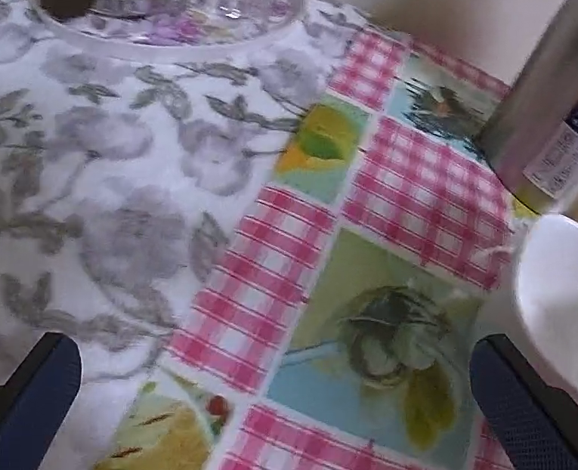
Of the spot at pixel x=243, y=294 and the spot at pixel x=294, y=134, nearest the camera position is the spot at pixel x=243, y=294.
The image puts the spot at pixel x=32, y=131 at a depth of 10.5 in.
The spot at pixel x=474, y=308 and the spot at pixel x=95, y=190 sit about 9.5 in from each other.
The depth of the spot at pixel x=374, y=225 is 11.4 in.
